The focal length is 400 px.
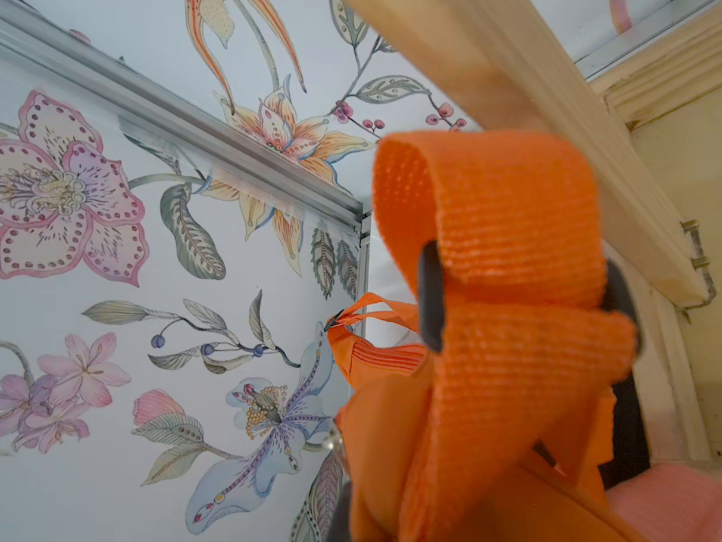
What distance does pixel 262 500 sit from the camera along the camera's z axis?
0.42 meters

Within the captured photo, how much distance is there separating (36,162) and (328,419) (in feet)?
1.25

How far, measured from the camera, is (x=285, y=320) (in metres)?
0.49

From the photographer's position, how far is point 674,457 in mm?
172

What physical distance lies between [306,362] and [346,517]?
426mm

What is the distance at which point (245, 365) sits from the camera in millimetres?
444

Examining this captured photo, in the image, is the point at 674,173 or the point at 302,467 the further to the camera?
the point at 302,467

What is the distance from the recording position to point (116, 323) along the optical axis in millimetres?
376

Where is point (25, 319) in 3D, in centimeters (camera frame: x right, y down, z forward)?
(-27.4, 3.8, 33.7)

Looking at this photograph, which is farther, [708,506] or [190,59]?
[190,59]

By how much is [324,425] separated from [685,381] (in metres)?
0.38

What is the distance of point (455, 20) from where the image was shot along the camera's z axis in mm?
89

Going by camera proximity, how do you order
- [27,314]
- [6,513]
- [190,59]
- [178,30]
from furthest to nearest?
[190,59] → [178,30] → [27,314] → [6,513]

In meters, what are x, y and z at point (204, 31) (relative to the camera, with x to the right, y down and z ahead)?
(-0.141, -0.202, 0.373)

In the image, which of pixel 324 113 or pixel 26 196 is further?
pixel 324 113

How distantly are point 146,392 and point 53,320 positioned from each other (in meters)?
0.10

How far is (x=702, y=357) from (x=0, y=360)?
0.48 meters

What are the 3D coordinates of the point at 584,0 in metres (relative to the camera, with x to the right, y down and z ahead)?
(0.181, -0.204, 0.321)

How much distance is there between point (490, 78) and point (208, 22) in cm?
35.2

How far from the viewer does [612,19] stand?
1.083 ft

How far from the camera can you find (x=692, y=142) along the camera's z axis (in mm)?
242

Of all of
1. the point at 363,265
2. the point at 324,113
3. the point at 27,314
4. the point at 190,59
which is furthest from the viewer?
the point at 363,265

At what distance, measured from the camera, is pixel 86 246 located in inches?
14.89
